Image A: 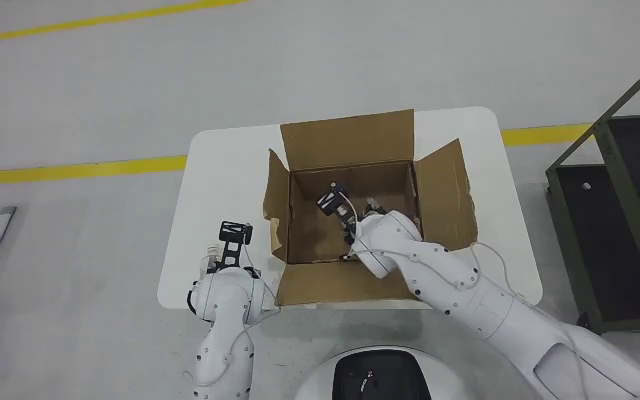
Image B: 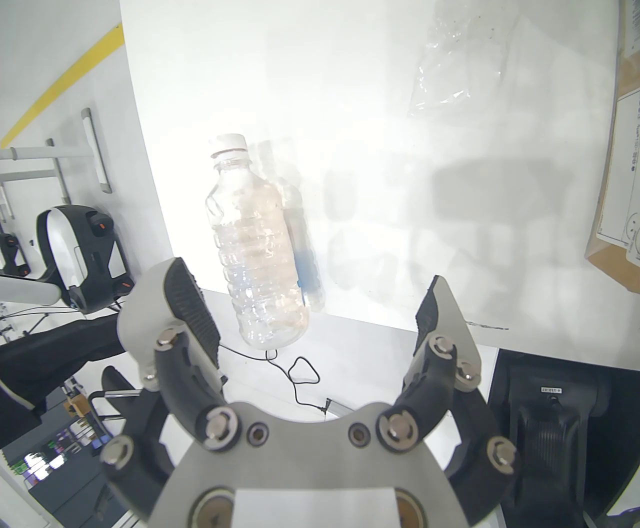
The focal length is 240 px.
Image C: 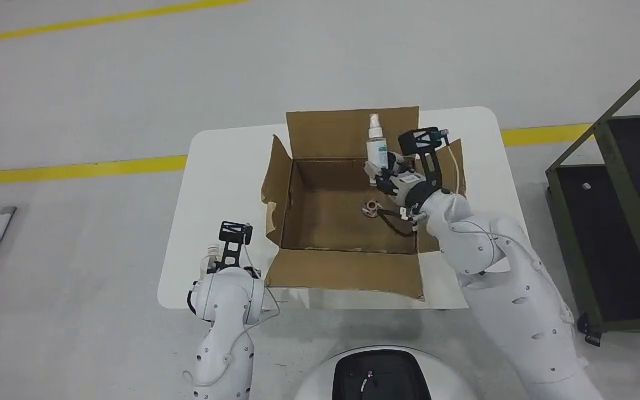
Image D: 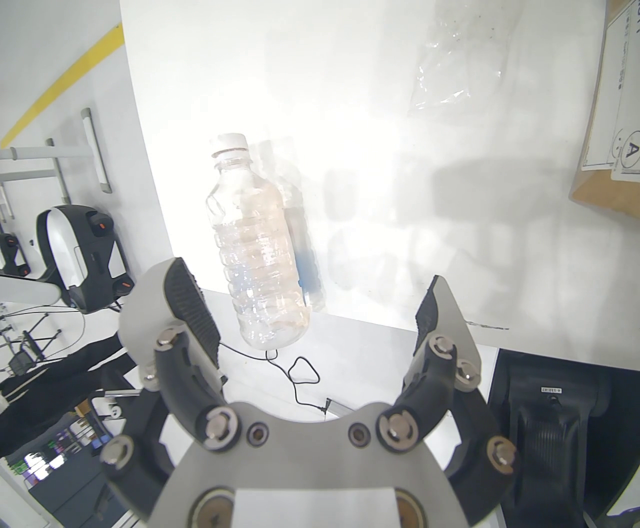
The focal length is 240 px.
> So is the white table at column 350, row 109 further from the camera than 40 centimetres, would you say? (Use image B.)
no
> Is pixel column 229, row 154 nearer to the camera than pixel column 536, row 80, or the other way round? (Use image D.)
pixel column 536, row 80
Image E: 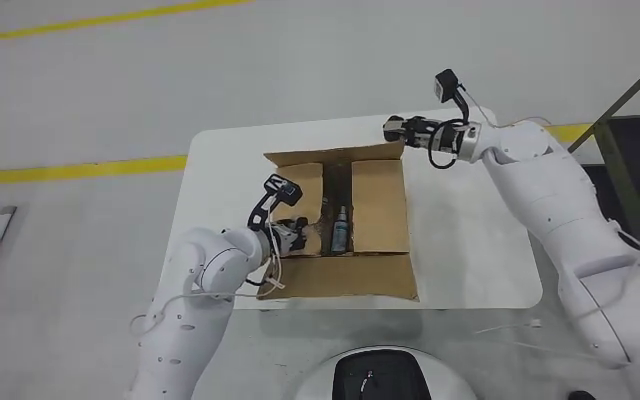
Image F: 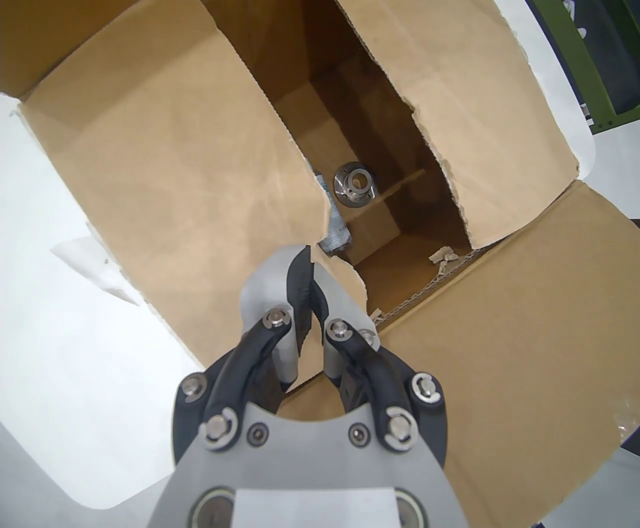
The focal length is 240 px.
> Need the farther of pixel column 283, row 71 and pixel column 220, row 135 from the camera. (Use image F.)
pixel column 283, row 71
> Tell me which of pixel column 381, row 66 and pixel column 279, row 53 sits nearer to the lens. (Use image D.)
pixel column 381, row 66
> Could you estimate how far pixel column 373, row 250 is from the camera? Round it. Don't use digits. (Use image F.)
thirty-two centimetres
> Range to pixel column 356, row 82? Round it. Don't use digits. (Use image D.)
seventeen centimetres
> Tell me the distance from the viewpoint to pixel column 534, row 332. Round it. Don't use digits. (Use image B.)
seventeen centimetres
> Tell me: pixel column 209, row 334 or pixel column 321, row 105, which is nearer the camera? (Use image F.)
pixel column 209, row 334
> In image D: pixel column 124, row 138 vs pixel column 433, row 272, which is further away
pixel column 124, row 138
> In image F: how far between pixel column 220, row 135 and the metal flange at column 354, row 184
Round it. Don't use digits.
twenty-one centimetres
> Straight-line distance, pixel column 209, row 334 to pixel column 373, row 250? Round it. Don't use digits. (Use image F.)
twenty-three centimetres
